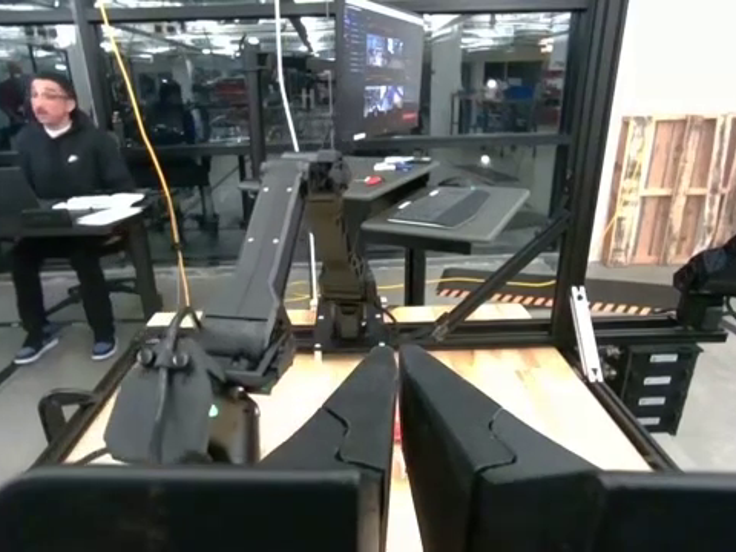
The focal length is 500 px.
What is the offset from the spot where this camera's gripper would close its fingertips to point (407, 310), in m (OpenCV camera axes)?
(0.071, 0.049, 0.891)

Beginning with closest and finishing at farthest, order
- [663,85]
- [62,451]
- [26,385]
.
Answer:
[62,451], [26,385], [663,85]

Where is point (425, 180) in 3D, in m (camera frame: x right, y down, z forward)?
(0.199, -0.337, 1.763)

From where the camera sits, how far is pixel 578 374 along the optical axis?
800 millimetres

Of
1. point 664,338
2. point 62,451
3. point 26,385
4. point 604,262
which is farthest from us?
point 604,262

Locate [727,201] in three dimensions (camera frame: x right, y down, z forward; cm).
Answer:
(249.5, -51.7, 353.9)

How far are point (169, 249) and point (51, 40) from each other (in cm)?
158.1

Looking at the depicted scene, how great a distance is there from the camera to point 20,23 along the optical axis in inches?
124.84

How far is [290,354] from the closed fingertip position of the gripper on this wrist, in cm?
32.0

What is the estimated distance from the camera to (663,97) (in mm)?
3366

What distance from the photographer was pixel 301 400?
725mm

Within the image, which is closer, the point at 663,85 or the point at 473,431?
the point at 473,431

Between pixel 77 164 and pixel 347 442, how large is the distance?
2.640 meters

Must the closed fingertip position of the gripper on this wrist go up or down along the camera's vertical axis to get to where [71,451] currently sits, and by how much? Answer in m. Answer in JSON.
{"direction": "down", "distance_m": 0.205}

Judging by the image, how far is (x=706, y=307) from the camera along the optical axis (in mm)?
863

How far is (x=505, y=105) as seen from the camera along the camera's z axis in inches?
140.76

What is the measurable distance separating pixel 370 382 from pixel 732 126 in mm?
4206

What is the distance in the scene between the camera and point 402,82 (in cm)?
167.8

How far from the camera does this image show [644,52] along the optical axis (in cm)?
328.1

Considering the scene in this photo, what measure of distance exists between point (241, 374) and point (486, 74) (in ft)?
11.818

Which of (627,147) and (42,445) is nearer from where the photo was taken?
(42,445)

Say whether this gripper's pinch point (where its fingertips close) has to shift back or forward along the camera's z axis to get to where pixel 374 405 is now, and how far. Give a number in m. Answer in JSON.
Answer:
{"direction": "back", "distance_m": 0.035}

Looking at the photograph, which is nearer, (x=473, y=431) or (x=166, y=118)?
(x=473, y=431)

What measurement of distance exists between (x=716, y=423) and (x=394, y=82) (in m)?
1.812

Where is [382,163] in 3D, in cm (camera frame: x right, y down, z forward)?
(4.9, -39.8, 176.3)

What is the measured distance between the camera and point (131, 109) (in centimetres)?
339.5

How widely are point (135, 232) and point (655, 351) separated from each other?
2.062 meters
